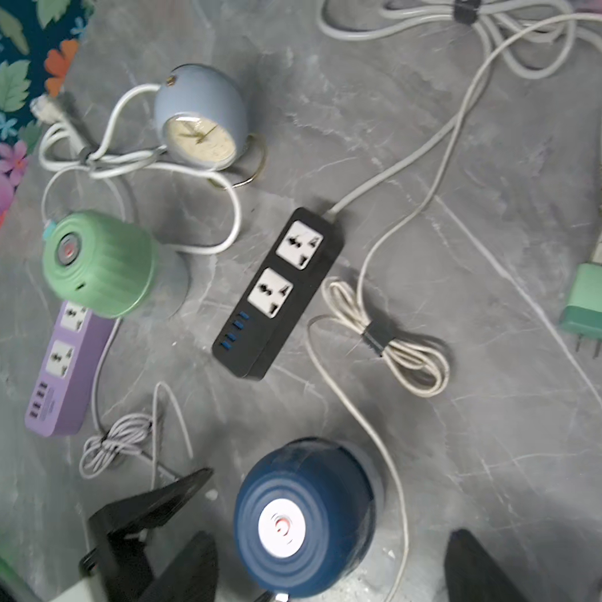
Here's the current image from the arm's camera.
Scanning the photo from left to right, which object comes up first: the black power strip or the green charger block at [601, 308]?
the black power strip
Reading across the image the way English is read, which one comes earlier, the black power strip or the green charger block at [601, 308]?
the black power strip
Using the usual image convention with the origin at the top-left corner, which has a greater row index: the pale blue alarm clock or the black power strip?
the black power strip
